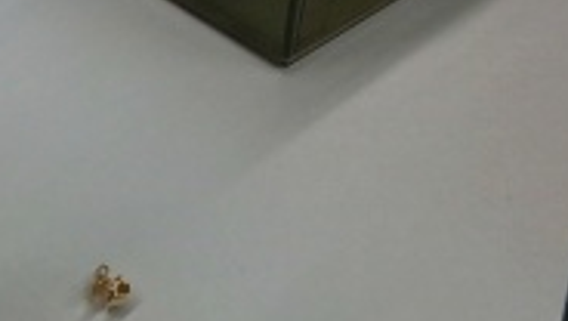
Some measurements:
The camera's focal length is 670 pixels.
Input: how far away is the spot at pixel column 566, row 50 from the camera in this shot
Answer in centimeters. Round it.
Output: 32 centimeters
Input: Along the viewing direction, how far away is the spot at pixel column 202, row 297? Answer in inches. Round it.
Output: 8 inches
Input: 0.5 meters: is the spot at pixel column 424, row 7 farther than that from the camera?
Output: no
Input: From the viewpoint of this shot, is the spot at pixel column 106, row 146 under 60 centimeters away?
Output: yes
